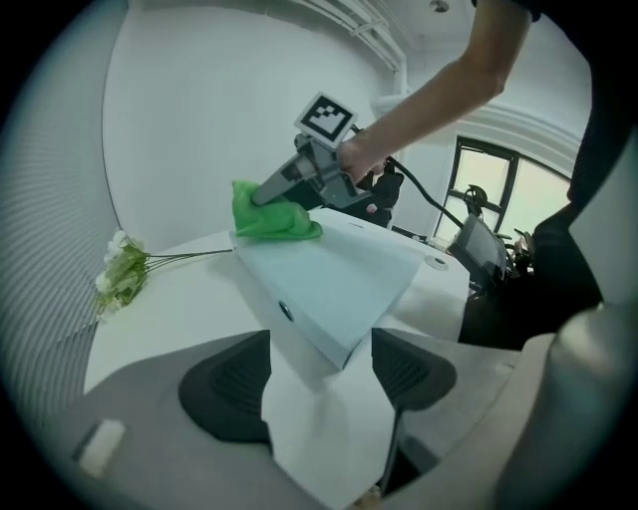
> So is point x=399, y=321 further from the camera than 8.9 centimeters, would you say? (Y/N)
Y
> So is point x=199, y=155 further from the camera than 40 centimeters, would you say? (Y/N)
Y
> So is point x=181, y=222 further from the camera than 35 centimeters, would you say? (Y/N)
Y
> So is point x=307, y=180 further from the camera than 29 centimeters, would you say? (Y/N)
N
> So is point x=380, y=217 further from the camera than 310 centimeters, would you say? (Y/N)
N
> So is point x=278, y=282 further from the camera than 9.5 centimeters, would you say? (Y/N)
Y
